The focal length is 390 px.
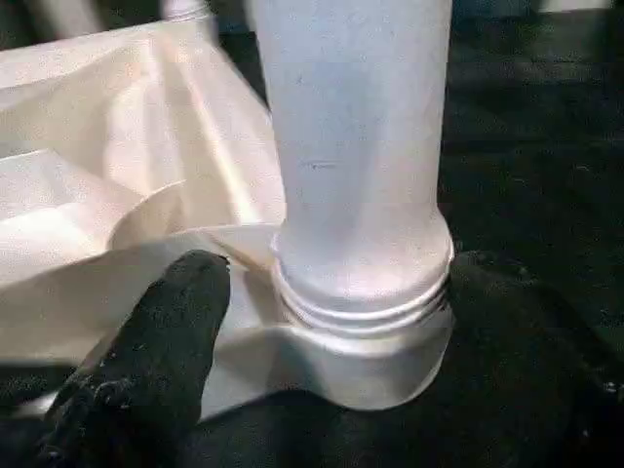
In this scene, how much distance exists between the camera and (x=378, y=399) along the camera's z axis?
112mm

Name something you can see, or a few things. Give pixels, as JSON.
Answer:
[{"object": "corner socket", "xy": [374, 367]}]

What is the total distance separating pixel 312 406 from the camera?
0.120m
